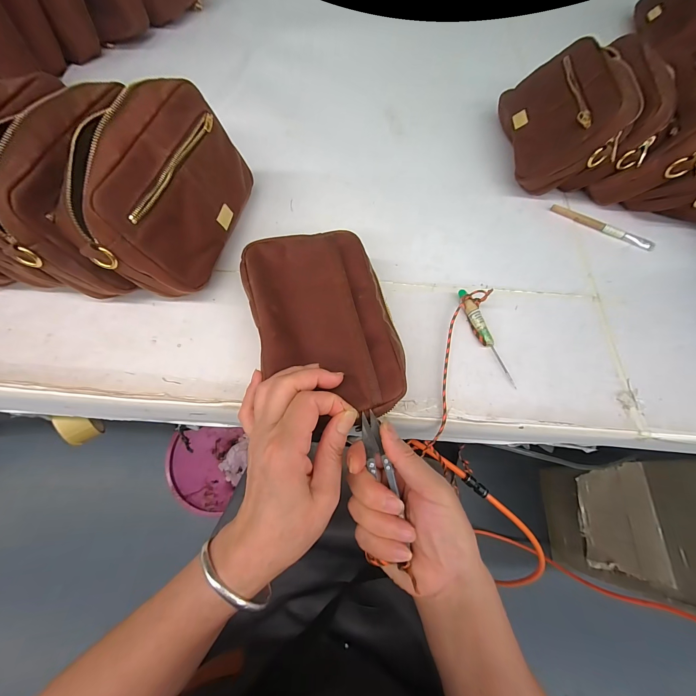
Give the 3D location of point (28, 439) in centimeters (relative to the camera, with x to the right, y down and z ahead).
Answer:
(-113.3, 32.4, 111.1)

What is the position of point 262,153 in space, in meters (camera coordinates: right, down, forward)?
(-0.123, -0.280, 0.452)

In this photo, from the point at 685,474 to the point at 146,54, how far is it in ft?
4.020

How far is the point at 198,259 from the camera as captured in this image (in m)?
0.321

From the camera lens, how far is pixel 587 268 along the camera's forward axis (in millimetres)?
387

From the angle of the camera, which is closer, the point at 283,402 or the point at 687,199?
the point at 283,402

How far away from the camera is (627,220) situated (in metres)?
0.423

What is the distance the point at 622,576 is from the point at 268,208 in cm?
96.7

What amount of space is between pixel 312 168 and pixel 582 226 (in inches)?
14.65

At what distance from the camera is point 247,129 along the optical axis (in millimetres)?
468

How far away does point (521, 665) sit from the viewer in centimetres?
22.5

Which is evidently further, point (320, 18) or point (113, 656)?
point (320, 18)

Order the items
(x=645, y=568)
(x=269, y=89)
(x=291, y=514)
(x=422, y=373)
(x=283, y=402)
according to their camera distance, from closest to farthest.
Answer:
(x=291, y=514) → (x=283, y=402) → (x=422, y=373) → (x=269, y=89) → (x=645, y=568)

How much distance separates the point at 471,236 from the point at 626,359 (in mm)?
218

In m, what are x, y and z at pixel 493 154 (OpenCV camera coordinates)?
(0.221, -0.295, 0.478)

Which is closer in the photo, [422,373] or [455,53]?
[422,373]

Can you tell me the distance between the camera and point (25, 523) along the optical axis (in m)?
1.127

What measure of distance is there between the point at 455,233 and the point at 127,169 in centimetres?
35.2

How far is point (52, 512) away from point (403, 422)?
1563mm

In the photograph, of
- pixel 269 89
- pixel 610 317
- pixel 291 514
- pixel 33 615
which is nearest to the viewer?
pixel 291 514

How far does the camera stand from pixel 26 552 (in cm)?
112.7

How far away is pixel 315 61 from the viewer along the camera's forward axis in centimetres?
57.5

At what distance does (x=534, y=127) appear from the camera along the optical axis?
0.406 meters
